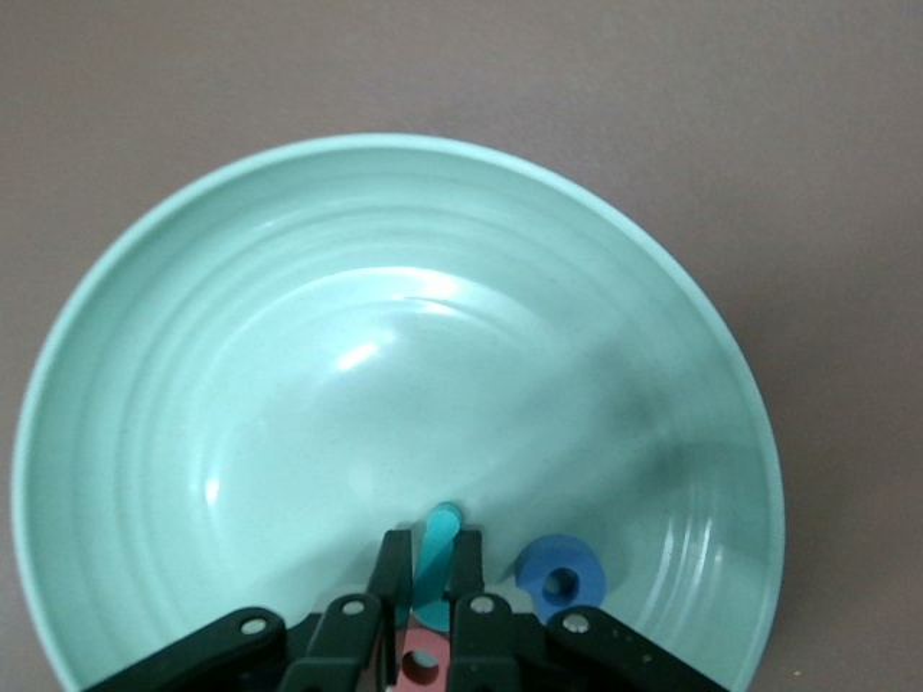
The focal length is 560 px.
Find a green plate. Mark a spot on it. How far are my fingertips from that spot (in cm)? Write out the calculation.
Where the fingertips would meet: pixel (431, 563), depth: about 16.4 cm
Green plate: pixel (287, 362), depth: about 16.1 cm
Forward = object depth - fingertip depth = 16.1 - 16.4 = -0.3 cm
Right of the fingertips: about -4.1 cm
Down from the fingertips: about -5.9 cm
Total distance = sqrt(forward^2 + right^2 + down^2) = sqrt((-0.3)^2 + (-4.1)^2 + (-5.9)^2) = 7.2 cm
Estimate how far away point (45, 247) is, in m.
0.17
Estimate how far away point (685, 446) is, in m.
0.15
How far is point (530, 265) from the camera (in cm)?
14.6
